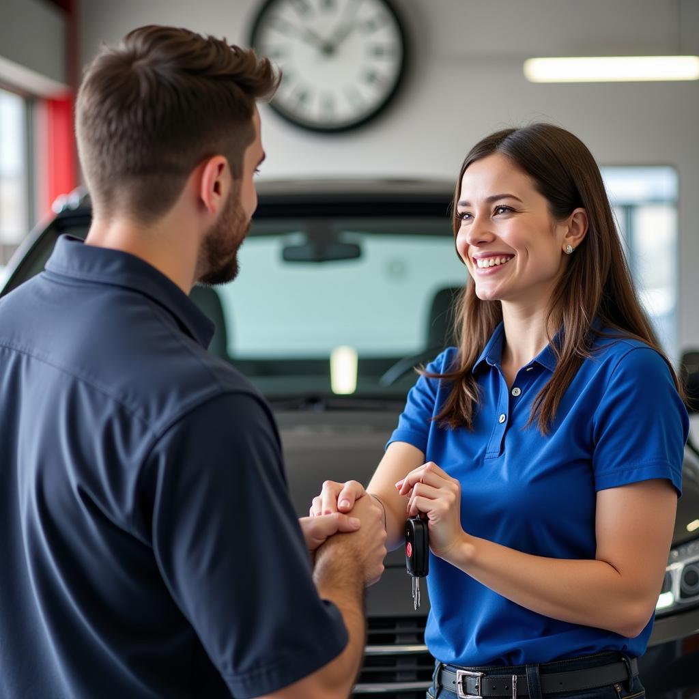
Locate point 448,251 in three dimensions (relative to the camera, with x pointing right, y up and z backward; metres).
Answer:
(0.28, 0.28, -2.87)

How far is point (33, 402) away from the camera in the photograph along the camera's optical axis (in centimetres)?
104

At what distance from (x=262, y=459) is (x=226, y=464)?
44mm

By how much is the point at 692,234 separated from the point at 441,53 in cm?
221

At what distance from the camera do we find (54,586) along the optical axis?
3.35ft

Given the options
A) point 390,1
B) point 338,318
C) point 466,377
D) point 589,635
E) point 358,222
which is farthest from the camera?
point 390,1

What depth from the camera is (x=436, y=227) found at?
2832mm

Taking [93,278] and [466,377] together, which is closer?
[93,278]

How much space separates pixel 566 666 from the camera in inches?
56.6

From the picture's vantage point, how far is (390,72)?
711 centimetres

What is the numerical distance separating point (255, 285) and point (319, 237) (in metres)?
0.43

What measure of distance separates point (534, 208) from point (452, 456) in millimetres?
414

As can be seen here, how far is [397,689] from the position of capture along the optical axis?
1.85 m

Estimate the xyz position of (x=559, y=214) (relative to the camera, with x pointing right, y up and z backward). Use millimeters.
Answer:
(333, 215, -1601)

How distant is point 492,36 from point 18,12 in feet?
10.5

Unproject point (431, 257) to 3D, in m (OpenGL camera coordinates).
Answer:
(0.23, 0.26, -2.88)

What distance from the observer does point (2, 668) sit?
3.53ft

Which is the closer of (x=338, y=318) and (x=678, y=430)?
(x=678, y=430)

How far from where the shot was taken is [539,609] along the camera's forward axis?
1415 millimetres

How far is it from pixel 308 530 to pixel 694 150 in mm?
6531

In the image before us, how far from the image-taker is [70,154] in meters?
7.32

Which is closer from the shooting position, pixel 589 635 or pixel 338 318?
pixel 589 635

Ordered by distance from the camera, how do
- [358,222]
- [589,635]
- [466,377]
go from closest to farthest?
[589,635] < [466,377] < [358,222]
